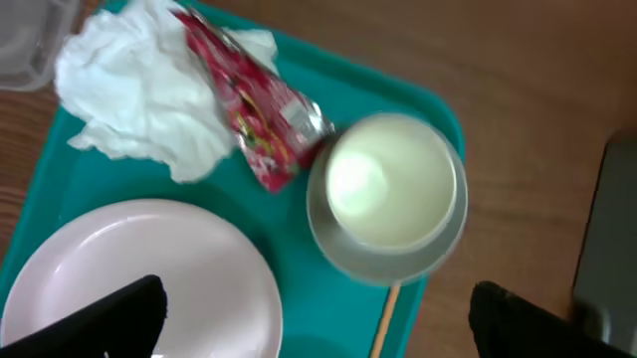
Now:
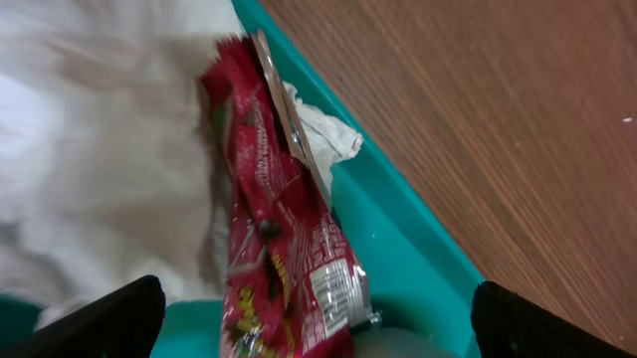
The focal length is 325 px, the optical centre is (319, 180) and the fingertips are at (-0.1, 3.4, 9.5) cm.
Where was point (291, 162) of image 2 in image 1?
[235, 54]
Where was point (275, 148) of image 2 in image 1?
[222, 50]
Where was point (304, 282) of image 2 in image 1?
[277, 115]
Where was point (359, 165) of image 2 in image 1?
[291, 53]
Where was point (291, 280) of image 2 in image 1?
[265, 110]
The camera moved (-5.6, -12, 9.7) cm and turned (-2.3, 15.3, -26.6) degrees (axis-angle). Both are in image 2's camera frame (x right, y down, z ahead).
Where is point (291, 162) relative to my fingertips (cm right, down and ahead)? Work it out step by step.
Match in image 1: (235, 54)
Lens distortion: small
Without the rotation = (235, 54) rotated by (2.3, -15.3, 26.6) degrees = (213, -21)
Disparity in y = -21 - 162 = -183 px
Pixels from centre = -21 - 180 = -201 px
Depth = (focal length * move down - pixels from centre * move ahead) / disparity = (325 * (-12) - (-201) * 9.7) / (-183) = (-3900 - (-1949.7)) / (-183) = -1950.3 / (-183) = 10.7 cm
Right of the camera = (x - centre x) * depth / focal length = (291 - 319) * 10.7 / 325 = -0.9 cm
Down from the camera = (y - centre y) * depth / focal length = (162 - 180) * 10.7 / 325 = -0.6 cm
From the fingertips = (right, down, depth) - fingertips = (-0.9, -0.6, 10.7) - (-0.1, 3.4, 9.5) = (-0.8, -4.0, 1.2) cm
Between the fingers? no
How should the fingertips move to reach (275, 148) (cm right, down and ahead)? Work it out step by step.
Match in image 1: (222, 50)
Lens distortion: small
Without the rotation = (222, 50) rotated by (2.3, -15.3, 26.6) degrees = (202, -33)
Disparity in y = -33 - 148 = -181 px
Pixels from centre = -33 - 180 = -213 px
Depth = (focal length * move down - pixels from centre * move ahead) / disparity = (325 * (-12) - (-213) * 9.7) / (-181) = (-3900 - (-2066.1)) / (-181) = -1833.9 / (-181) = 10.1 cm
Right of the camera = (x - centre x) * depth / focal length = (275 - 319) * 10.1 / 325 = -1.4 cm
Down from the camera = (y - centre y) * depth / focal length = (148 - 180) * 10.1 / 325 = -1.0 cm
From the fingertips = (right, down, depth) - fingertips = (-1.4, -1.0, 10.1) - (-0.1, 3.4, 9.5) = (-1.3, -4.4, 0.6) cm
Between the fingers? no
